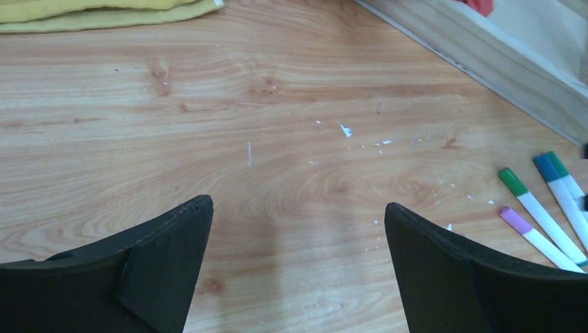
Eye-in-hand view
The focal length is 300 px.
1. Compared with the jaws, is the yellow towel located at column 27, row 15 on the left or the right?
left
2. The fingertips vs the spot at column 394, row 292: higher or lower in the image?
higher
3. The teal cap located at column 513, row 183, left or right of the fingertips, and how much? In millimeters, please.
218 millimeters to the right
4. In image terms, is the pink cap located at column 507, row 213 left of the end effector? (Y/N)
N
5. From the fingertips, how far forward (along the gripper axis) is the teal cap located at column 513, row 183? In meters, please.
0.107 meters
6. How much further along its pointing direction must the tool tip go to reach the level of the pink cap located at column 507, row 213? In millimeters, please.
76 millimeters
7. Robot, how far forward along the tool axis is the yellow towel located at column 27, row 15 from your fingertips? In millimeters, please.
147 millimeters
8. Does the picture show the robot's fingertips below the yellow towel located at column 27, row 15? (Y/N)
Y
